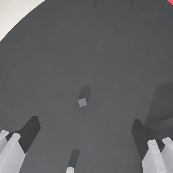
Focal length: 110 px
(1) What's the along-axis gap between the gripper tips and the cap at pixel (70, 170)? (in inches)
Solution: 1.8 inches
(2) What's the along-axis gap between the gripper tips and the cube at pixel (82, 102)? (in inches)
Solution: 5.1 inches
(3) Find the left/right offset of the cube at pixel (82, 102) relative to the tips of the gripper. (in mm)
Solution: 16 millimeters left
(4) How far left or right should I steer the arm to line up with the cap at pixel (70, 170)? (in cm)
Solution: 4.4 centimeters left
